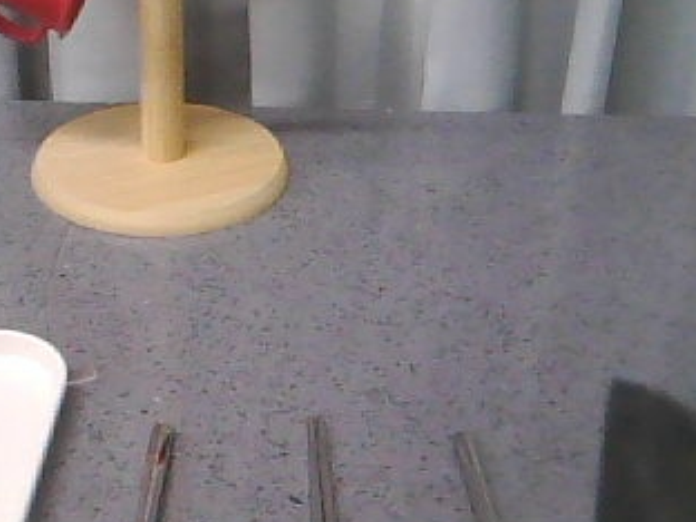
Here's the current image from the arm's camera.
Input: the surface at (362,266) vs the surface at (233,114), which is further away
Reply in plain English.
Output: Checking the surface at (362,266) against the surface at (233,114), the farther from the camera turns out to be the surface at (233,114).
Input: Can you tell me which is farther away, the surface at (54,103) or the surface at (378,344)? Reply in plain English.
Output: Between the surface at (54,103) and the surface at (378,344), the object deeper in the scene is the surface at (54,103).
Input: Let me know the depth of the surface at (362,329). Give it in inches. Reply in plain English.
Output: Looking through the camera, the surface at (362,329) is about 20.5 inches away.
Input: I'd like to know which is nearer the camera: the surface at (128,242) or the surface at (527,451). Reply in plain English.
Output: Of the surface at (527,451) and the surface at (128,242), the one nearer the lens is the surface at (527,451).
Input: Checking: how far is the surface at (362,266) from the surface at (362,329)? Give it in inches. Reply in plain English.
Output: The Euclidean distance from the surface at (362,266) to the surface at (362,329) measures 2.1 inches.
